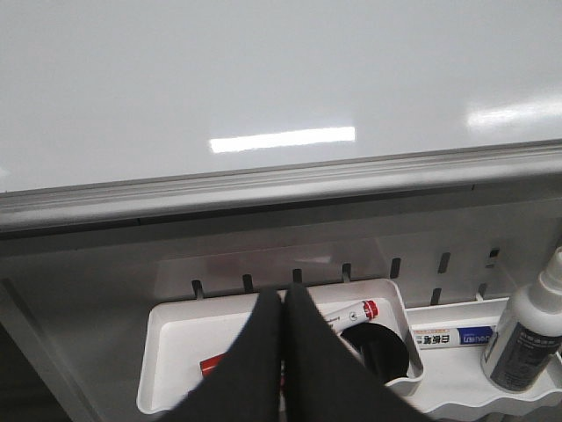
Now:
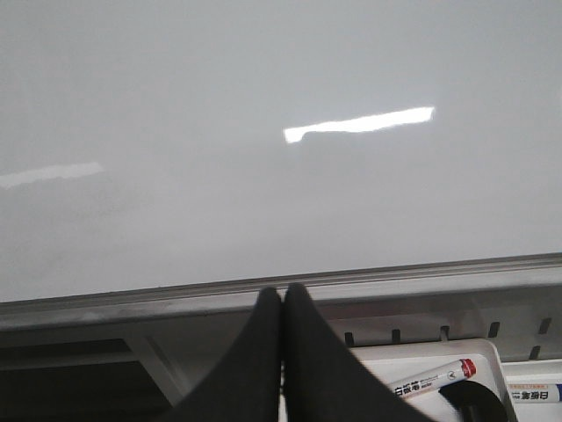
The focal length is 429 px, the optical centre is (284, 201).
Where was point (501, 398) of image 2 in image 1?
[404, 340]
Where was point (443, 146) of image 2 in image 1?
[338, 31]
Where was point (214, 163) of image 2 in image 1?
[78, 38]
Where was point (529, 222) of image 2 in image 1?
[423, 118]
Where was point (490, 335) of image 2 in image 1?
[392, 275]
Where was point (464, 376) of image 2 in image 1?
[367, 317]
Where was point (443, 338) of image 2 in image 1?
[346, 280]
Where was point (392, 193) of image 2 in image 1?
[285, 83]
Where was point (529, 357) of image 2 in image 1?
[431, 303]
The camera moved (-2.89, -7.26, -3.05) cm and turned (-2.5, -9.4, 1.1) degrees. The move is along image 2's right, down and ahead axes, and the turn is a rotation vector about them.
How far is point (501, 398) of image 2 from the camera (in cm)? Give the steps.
Match in image 1: (404, 340)
Lens distortion: small
With the camera's turn undone = (404, 340) rotated by (2.5, 9.4, -1.1) degrees = (485, 324)
Disparity in y = 324 - 398 = -74 px
Pixels from centre = 324 - 201 = 123 px
Depth = (focal length * move down - pixels from centre * move ahead) / disparity = (429 * (-7.26) - 123 * (-3.05)) / (-74) = (-3114.54 - (-375.15)) / (-74) = -2739.39 / (-74) = 37.0 cm
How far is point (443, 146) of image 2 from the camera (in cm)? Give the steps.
Match in image 1: (338, 31)
Lens distortion: small
With the camera's turn undone = (338, 31) rotated by (2.5, 9.4, -1.1) degrees = (410, 1)
Disparity in y = 1 - 146 = -145 px
Pixels from centre = 1 - 201 = -200 px
Depth = (focal length * move down - pixels from centre * move ahead) / disparity = (429 * (-7.26) - (-200) * (-3.05)) / (-145) = (-3114.54 - 610) / (-145) = -3724.54 / (-145) = 25.7 cm
